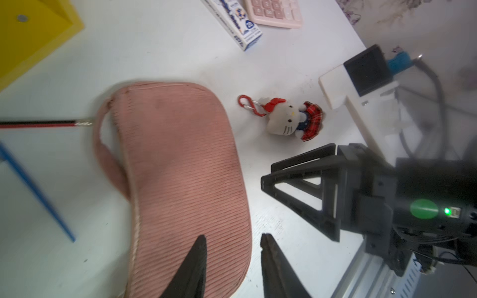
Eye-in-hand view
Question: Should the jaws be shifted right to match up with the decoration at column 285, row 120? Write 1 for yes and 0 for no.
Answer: 1

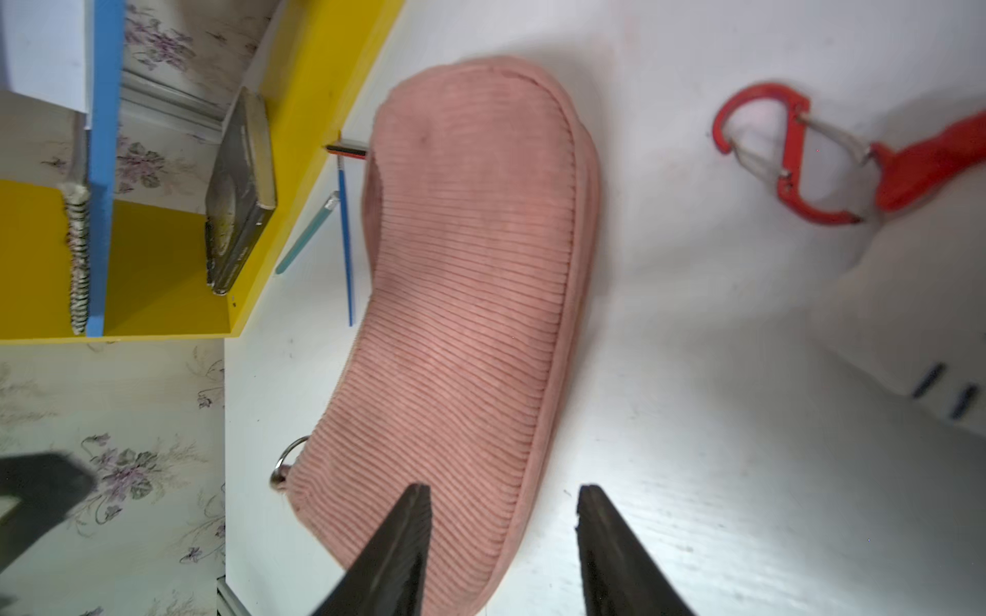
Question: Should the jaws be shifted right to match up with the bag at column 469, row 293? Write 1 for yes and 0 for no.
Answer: 0

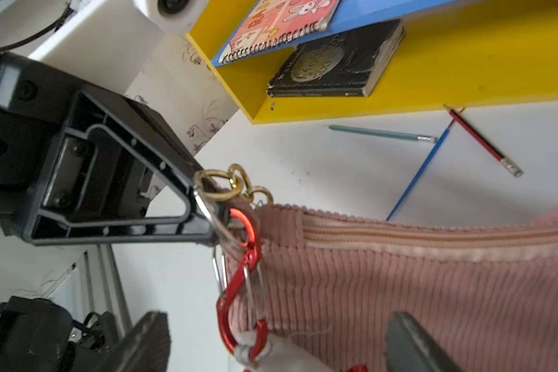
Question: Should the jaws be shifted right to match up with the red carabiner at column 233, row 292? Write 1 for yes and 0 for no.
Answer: 0

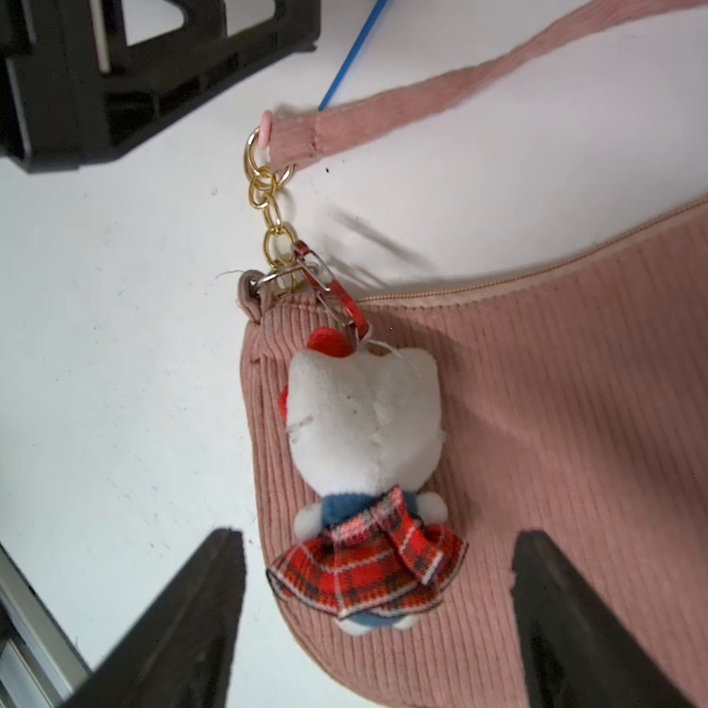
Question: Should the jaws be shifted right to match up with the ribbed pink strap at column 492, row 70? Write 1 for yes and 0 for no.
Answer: 1

